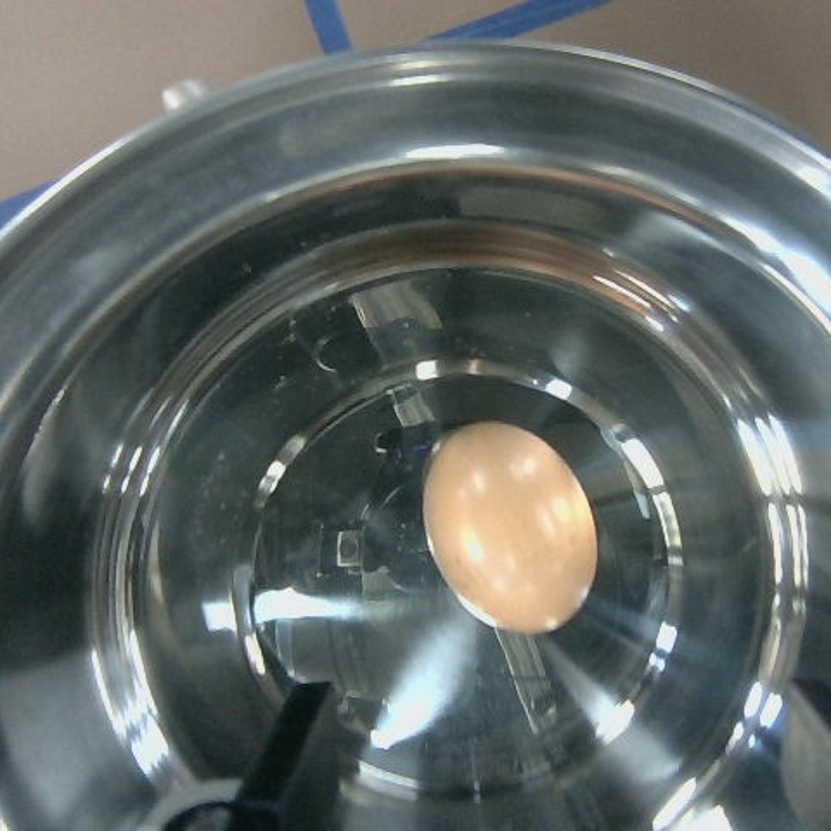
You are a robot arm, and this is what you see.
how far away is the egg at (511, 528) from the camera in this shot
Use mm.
roughly 238 mm

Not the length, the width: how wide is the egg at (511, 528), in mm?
roughly 50 mm

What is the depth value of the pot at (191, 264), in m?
roughly 0.163 m

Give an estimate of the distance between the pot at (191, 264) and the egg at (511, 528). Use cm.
roughly 11.9 cm

